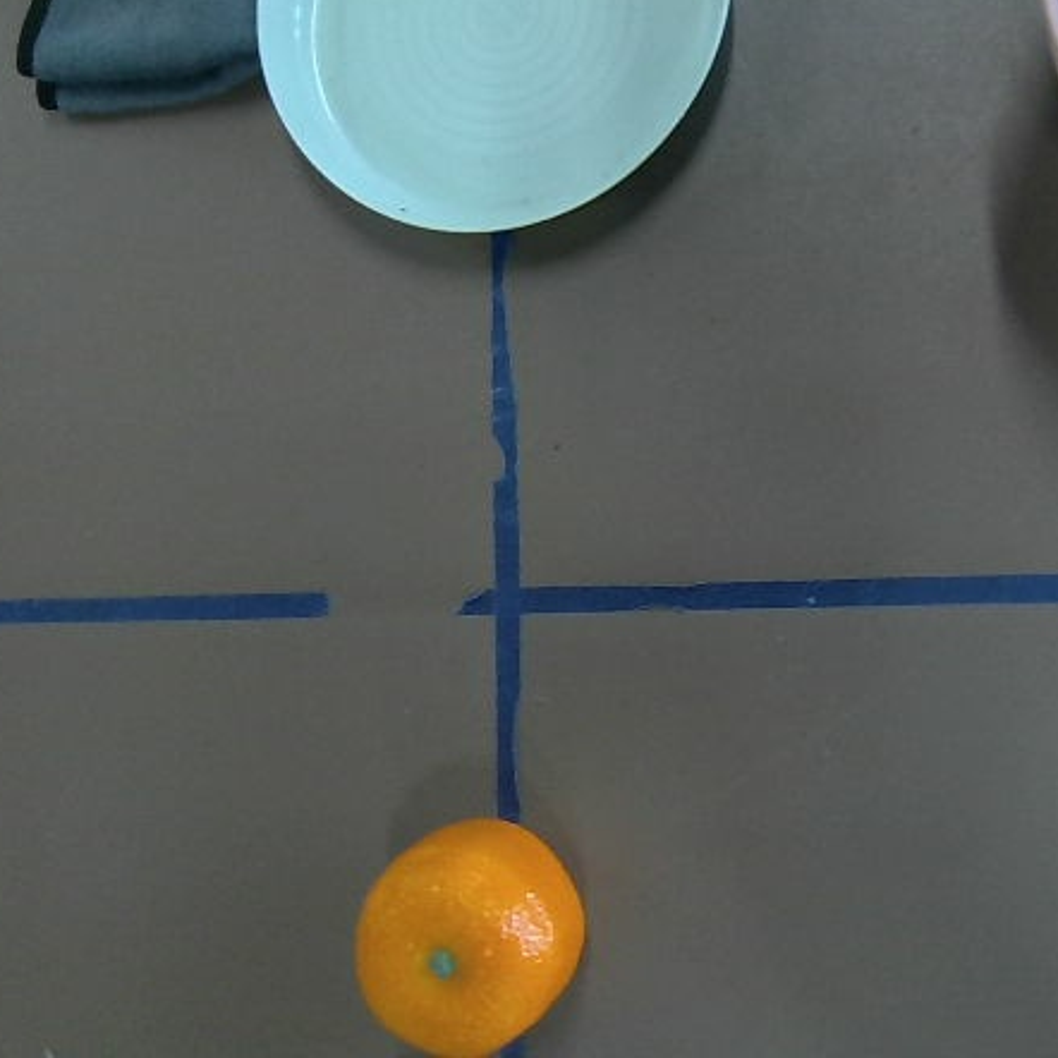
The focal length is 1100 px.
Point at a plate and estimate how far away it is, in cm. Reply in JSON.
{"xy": [477, 65], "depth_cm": 43.4}
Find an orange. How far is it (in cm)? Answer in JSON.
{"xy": [470, 927], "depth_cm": 35.5}
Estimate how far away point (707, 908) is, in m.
0.398
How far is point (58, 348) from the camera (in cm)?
46.1
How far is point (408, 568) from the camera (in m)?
0.427
